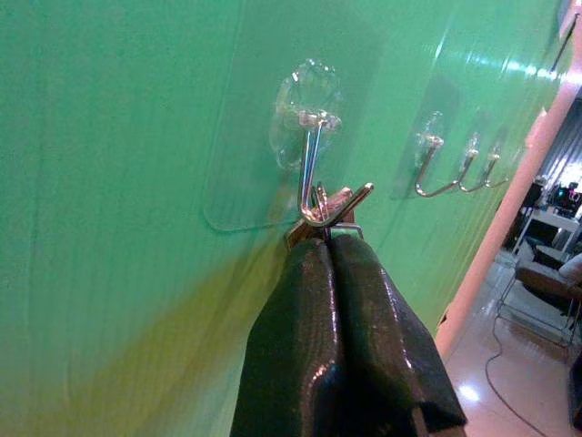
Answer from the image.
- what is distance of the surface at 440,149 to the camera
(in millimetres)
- Depth: 176 mm.
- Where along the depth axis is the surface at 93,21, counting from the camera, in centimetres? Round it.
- It's about 5 cm away.
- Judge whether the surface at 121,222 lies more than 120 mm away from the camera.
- No.
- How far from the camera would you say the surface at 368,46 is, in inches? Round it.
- I'd say 4 in.
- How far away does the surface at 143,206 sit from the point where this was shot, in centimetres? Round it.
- 7 cm.
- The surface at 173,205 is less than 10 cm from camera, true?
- Yes.
